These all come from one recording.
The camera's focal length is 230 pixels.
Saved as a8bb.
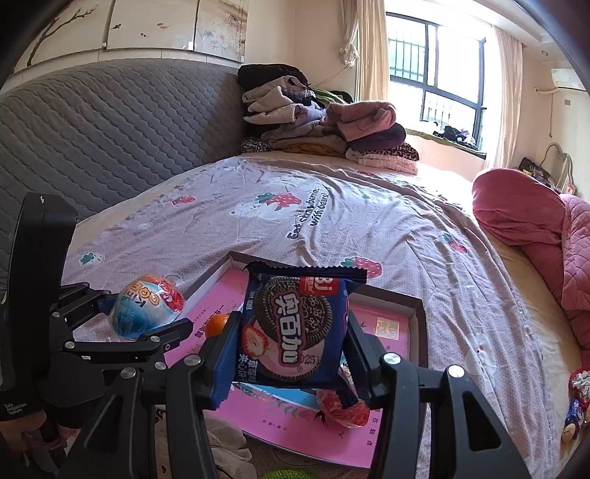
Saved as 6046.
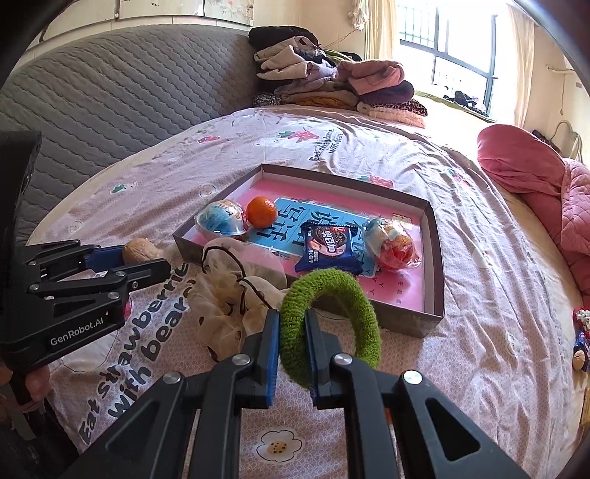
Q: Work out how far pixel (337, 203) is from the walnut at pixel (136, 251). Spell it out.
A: twenty-eight centimetres
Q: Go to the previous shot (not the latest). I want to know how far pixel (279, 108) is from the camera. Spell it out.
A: one hundred three centimetres
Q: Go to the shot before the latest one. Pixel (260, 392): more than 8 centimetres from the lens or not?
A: yes
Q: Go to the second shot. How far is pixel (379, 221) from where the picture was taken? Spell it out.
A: twenty-three centimetres
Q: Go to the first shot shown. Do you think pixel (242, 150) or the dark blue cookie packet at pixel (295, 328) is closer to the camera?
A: the dark blue cookie packet at pixel (295, 328)
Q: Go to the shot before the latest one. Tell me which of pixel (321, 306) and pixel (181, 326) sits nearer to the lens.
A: pixel (321, 306)
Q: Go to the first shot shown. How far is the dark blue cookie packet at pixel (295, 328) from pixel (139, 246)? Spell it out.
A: forty-four centimetres
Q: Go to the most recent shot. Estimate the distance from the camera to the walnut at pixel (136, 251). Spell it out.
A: fourteen centimetres
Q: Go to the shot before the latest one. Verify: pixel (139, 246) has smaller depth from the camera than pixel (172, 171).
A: yes
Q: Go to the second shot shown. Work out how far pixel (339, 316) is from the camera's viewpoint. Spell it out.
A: twenty-one centimetres
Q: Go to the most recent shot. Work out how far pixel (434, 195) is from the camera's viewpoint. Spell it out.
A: thirty-eight centimetres
